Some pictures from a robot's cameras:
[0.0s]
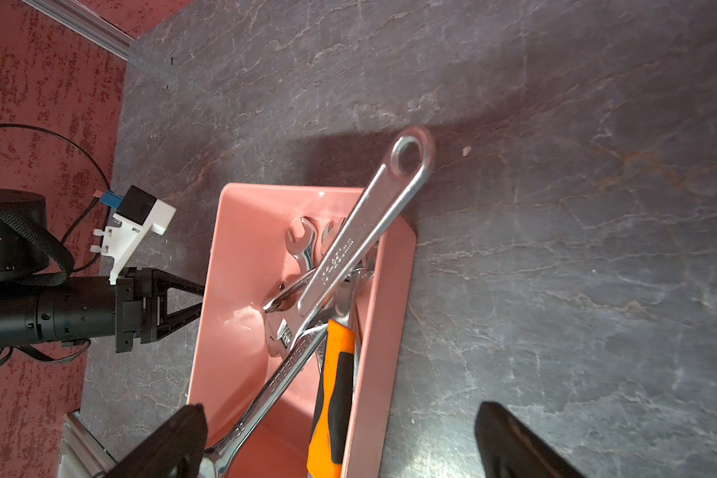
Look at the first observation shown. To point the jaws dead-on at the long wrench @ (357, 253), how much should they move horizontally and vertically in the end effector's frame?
Right by 12 mm, then up by 8 mm.
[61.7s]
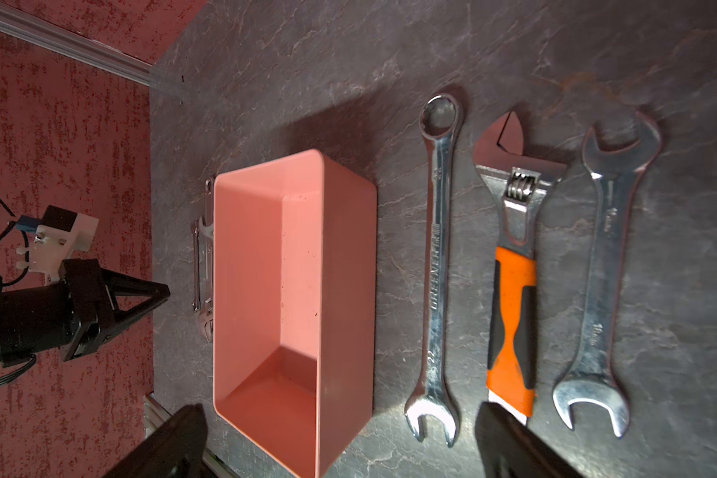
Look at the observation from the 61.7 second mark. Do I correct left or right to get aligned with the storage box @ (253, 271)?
Left.
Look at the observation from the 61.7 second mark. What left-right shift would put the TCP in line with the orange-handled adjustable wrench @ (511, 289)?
Right by 116 mm.
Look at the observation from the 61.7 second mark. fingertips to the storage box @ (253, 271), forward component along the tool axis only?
About 228 mm.
